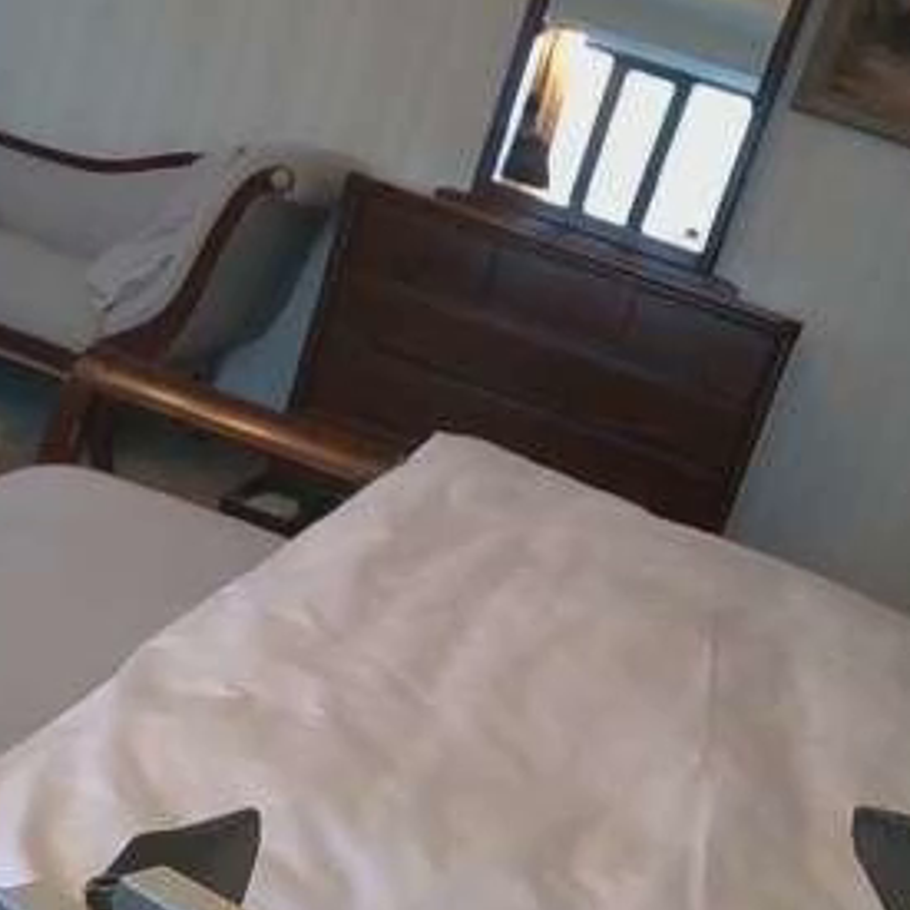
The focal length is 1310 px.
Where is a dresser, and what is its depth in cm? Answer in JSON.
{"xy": [627, 372], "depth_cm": 320.3}
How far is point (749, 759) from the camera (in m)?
1.04
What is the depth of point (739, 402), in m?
3.18
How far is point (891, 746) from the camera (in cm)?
118.7
